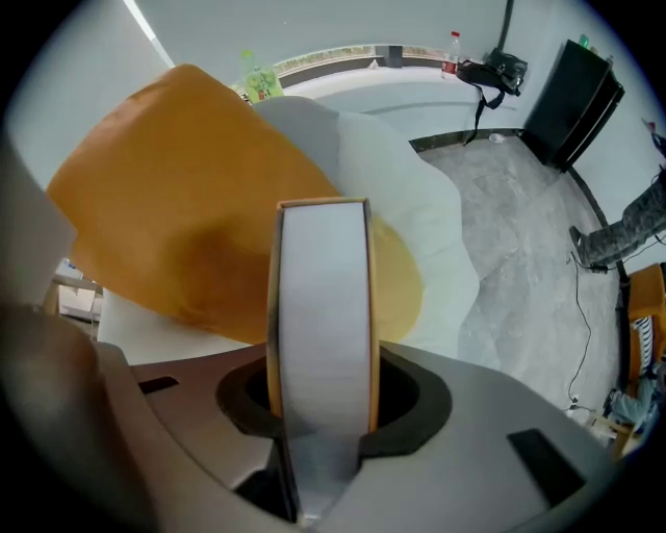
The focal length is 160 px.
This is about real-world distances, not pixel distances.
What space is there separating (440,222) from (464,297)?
0.184m

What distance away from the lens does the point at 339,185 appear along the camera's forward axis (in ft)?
1.197

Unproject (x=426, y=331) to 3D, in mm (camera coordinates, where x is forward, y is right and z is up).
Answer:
(295, 193, -148)

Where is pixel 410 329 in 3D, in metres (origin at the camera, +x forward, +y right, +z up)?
(0.294, 0.155, -0.139)

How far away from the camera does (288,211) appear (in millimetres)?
78

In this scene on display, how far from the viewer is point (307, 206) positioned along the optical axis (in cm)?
7.8

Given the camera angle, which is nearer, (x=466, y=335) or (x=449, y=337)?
(x=449, y=337)

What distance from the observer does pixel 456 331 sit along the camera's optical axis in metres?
0.297

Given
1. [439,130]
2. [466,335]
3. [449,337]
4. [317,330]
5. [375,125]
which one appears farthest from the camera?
[439,130]

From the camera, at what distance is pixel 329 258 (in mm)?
72

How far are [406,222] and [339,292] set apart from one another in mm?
325

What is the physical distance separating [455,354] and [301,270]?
42.1 cm

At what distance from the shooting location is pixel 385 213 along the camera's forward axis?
342 millimetres

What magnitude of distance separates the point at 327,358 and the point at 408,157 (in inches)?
17.45

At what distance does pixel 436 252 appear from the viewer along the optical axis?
322 millimetres

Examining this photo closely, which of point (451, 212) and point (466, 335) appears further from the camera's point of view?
point (466, 335)

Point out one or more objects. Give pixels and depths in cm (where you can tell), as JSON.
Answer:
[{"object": "white sofa", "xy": [411, 177], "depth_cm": 32.9}, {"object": "orange cushion", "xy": [178, 198]}, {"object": "book", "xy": [323, 302], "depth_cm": 6.8}]

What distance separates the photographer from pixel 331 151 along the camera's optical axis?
0.347 metres
